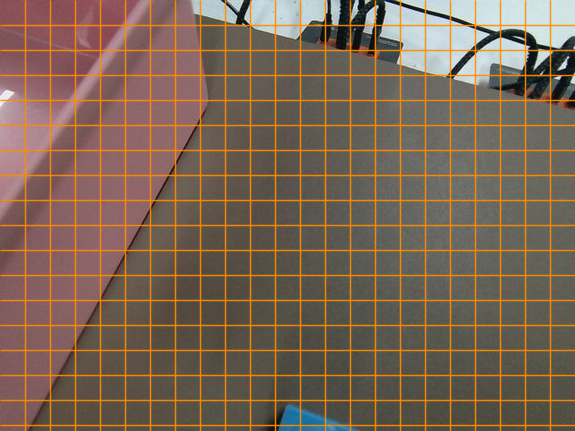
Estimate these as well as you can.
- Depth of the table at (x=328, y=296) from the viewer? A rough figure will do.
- ~217 mm
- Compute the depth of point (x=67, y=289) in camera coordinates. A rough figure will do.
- ~181 mm
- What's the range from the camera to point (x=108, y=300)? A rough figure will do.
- ~218 mm
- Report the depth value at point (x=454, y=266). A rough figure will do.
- ~222 mm
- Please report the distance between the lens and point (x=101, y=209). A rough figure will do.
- ~183 mm
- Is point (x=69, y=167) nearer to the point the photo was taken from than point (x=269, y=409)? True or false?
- true
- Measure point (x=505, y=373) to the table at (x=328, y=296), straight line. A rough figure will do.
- ~92 mm
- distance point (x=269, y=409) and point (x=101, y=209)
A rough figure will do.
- ~121 mm
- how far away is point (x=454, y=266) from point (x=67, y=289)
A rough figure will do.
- ~189 mm
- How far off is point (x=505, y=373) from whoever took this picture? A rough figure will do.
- ~201 mm
